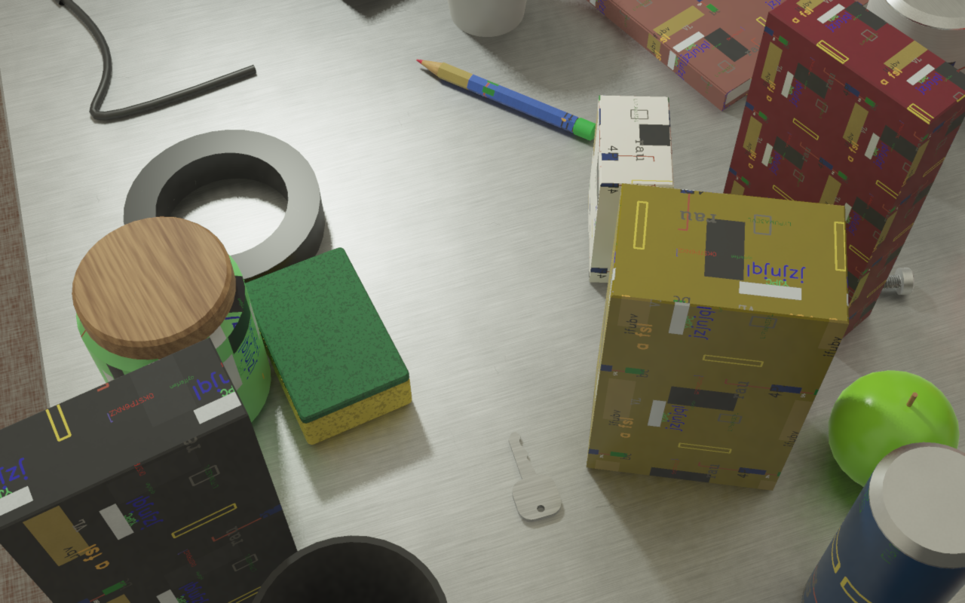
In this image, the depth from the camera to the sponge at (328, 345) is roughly 63 cm.
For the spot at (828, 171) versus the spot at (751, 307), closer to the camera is the spot at (751, 307).
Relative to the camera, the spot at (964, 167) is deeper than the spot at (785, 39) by 19 cm.
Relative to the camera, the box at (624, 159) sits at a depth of 62 cm.
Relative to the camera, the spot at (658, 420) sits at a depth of 57 cm.
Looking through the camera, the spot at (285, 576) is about 51 cm away.
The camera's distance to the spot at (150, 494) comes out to 46 cm.
